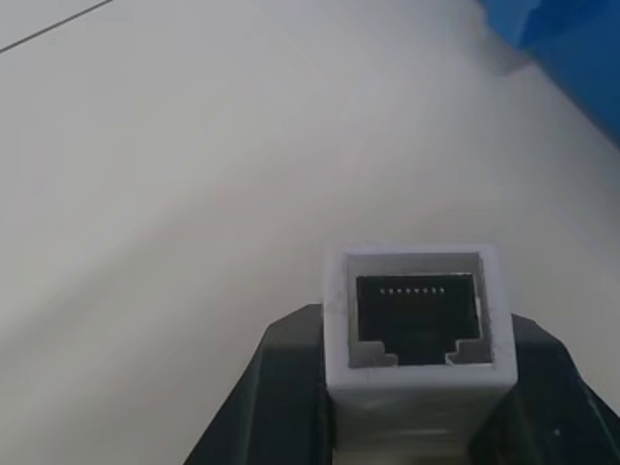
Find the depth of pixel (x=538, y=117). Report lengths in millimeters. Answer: 141 millimeters
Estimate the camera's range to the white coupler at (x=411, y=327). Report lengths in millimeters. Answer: 72 millimeters
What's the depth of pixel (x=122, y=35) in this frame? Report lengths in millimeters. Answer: 157 millimeters
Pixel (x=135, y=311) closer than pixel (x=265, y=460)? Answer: no
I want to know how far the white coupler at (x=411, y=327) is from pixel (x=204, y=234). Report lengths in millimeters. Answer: 61 millimeters
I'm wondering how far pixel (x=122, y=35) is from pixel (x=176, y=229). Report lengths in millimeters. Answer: 60 millimeters
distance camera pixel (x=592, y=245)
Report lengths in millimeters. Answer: 123 millimeters
